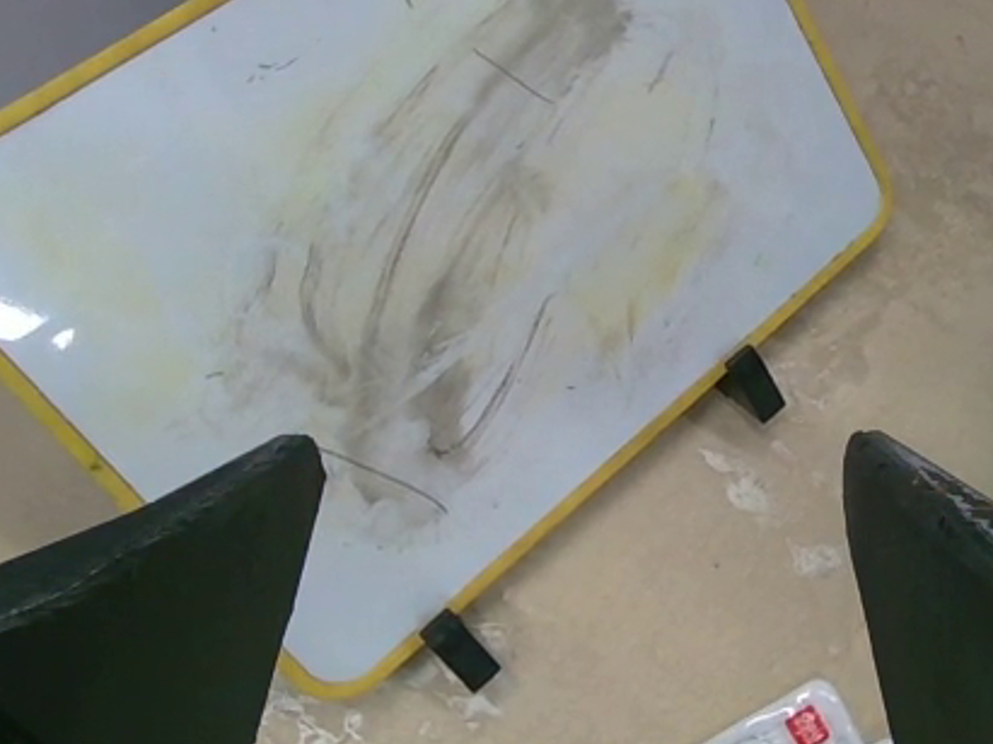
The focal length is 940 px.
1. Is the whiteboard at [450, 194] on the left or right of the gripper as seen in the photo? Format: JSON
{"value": "left"}
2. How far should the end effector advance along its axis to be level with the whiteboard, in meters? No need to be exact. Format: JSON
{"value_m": 0.16}
